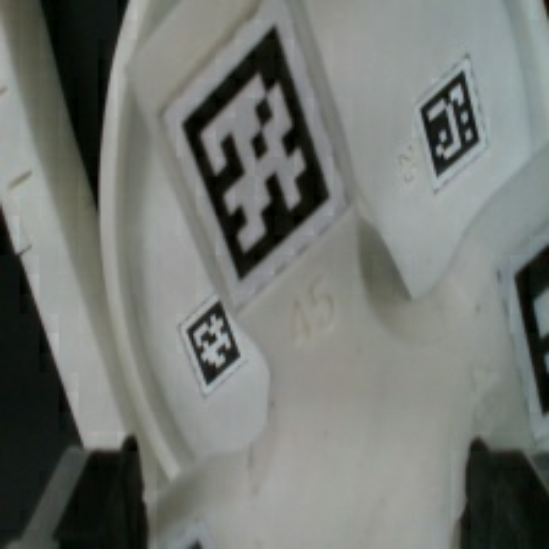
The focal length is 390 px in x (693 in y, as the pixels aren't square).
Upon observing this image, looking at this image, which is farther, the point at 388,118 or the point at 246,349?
the point at 246,349

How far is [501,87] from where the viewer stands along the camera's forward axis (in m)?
0.169

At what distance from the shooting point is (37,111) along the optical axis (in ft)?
0.528

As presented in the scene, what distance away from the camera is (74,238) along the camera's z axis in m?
0.170

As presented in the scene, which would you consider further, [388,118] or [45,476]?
[45,476]

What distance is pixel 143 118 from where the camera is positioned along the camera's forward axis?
0.177m

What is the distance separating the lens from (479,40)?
6.54 inches

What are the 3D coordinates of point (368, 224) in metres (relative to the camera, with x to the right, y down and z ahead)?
(0.043, -0.012, 0.183)

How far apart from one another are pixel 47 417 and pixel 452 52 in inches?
8.88

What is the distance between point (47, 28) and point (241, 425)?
14.0cm

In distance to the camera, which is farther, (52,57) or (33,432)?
(33,432)

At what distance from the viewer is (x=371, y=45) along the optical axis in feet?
0.555

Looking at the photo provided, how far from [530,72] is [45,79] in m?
0.207

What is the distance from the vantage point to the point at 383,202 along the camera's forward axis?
0.181 meters

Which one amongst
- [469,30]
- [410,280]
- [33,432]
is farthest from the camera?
[33,432]

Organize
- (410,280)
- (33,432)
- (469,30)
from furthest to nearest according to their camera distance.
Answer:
(33,432) > (410,280) > (469,30)

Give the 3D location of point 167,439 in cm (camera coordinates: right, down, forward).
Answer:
(-5.5, 4.8, 19.5)

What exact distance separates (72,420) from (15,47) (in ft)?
0.362

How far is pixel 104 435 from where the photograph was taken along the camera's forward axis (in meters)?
0.178

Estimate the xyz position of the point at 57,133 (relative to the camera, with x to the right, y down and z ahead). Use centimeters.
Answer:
(-9.7, -3.4, 17.1)

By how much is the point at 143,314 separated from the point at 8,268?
2.78 inches

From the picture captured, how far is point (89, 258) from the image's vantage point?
176 mm

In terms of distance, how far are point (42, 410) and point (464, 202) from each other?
8.75 inches
